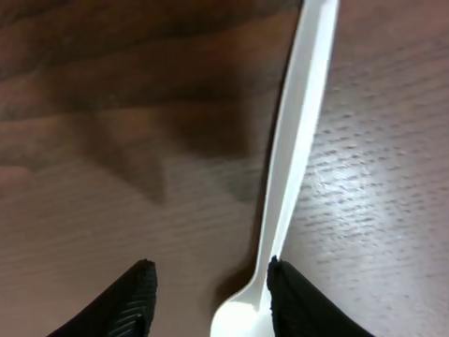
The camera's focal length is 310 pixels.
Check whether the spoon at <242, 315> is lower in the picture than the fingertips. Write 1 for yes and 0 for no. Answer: 1
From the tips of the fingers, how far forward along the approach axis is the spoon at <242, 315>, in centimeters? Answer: 2.5 centimeters
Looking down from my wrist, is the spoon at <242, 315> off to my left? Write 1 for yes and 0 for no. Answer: 0
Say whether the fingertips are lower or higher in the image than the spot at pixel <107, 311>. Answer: higher
